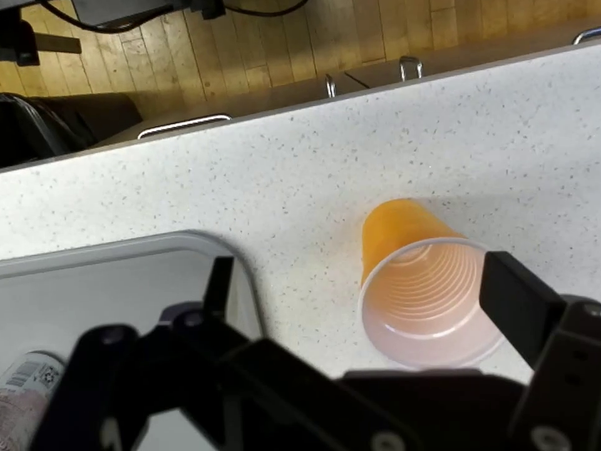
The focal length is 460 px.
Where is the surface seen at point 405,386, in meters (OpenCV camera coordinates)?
(0.021, 0.033, 0.096)

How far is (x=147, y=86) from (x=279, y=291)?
3.202ft

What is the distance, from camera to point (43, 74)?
1.180 meters

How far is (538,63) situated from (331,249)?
0.202 metres

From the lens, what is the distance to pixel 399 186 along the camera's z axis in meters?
0.368

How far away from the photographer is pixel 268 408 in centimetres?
8.4

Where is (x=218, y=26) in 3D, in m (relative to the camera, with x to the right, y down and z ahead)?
(-0.205, -0.498, 1.141)

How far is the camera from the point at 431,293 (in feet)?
1.083

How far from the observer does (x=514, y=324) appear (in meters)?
0.145

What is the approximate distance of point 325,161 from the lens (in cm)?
36.1

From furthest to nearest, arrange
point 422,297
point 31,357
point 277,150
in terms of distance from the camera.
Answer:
1. point 31,357
2. point 277,150
3. point 422,297

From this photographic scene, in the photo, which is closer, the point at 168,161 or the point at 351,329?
the point at 168,161

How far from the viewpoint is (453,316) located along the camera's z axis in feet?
1.021

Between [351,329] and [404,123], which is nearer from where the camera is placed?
[404,123]

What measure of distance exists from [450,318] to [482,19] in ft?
3.487

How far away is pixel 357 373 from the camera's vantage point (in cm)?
10.3

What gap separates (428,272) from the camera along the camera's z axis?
346mm

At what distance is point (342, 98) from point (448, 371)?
0.275 metres

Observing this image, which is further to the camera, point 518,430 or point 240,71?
point 240,71

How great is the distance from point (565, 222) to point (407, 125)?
5.96 inches

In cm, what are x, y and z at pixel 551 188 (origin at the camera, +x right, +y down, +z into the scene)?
(19.4, -2.8, 37.0)

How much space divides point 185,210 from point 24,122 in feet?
1.661

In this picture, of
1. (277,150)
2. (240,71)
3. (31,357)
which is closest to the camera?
(277,150)
